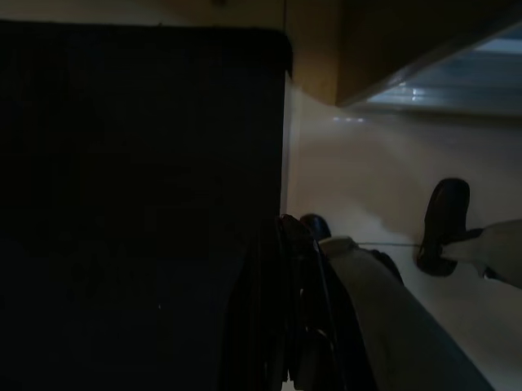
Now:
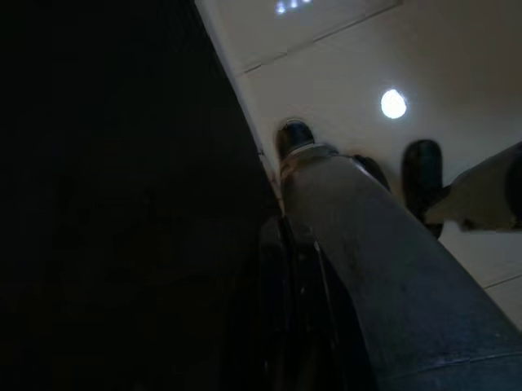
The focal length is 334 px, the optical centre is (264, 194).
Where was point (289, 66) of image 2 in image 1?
[341, 230]
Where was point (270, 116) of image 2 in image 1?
hidden
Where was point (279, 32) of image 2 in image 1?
[344, 200]
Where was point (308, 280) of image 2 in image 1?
on the gripper
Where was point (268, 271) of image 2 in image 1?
on the gripper
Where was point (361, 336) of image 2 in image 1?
on the gripper
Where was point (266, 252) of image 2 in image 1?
on the gripper
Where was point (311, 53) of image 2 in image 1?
[364, 227]
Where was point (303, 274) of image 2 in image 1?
on the gripper
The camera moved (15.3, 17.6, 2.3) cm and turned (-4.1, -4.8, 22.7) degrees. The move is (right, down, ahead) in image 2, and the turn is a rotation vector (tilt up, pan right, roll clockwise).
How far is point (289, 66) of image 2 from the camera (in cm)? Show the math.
In image 1: (341, 230)
Lens distortion: small
With the camera's turn undone = (341, 230) rotated by (4.1, 4.8, -22.7) degrees = (374, 168)
Shift in y = 168 − 66 = 102 px
Pixels from centre = 168 − 194 = -26 px
Depth = (focal length × move down − pixels from centre × move ahead) ÷ shift = (334 × 17.6 − (-26) × 2.3) ÷ 102 = (5878.4 − (-59.8)) ÷ 102 = 5938.2 ÷ 102 = 58.2 cm
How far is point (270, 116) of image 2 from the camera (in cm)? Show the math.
In image 1: hidden, so can't triangulate
Estimated depth ≈ 58.7 cm
